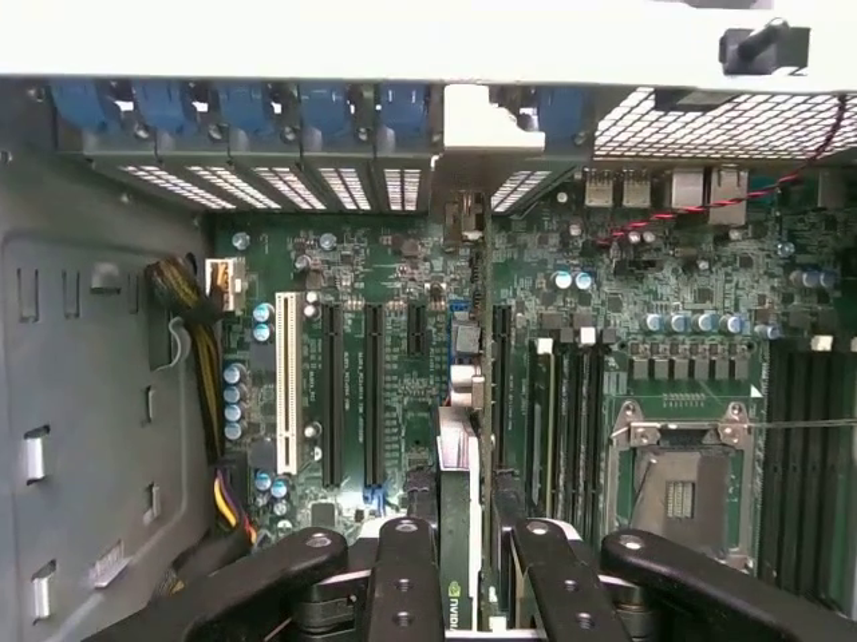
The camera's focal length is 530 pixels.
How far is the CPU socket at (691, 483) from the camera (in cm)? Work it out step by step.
True size ≈ 7.7 cm
Opposite edges: (607, 483), (752, 484)
Apparent size = sqrt((752 - 607)^2 + (484 - 483)^2) = 145 px
Distance from the camera = focal length * true size / apparent size = 530 * 7.7 / 145 = 28.1 cm
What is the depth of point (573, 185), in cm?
24.8
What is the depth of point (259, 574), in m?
0.088
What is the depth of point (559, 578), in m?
0.085
